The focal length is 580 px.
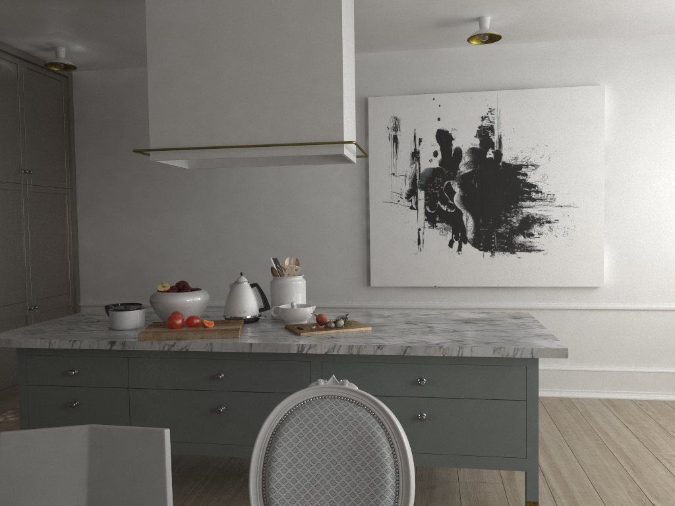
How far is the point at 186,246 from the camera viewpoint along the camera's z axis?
4352 mm

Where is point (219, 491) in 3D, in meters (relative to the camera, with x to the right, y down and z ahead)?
(-0.52, 1.06, 2.60)

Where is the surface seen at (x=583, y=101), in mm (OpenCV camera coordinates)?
(1610, -994, 3823)

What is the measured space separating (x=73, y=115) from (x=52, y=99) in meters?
0.22

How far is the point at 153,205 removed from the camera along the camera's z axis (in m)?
4.38

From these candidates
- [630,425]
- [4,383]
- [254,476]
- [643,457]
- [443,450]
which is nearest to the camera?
[254,476]

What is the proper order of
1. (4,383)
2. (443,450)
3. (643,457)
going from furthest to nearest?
1. (4,383)
2. (643,457)
3. (443,450)

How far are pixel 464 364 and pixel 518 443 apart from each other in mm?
357

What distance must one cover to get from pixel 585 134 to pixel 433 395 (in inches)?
95.1

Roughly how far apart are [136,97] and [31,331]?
7.66ft

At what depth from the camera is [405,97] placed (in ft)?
13.1

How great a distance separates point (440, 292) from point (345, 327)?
5.62ft

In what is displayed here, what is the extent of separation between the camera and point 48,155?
4197 millimetres

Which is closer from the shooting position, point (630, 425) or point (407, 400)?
point (407, 400)

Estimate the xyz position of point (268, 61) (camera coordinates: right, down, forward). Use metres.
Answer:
(-0.30, -0.84, 2.57)

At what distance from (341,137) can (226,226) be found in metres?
1.97

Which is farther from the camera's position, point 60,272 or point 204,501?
point 60,272

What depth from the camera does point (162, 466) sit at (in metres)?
1.24

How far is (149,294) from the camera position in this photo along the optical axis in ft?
14.5

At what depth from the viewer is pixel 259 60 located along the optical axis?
2578mm

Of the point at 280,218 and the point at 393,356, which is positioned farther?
the point at 280,218

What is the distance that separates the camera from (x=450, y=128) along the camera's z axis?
3968mm

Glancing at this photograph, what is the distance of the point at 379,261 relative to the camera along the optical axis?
13.4 feet
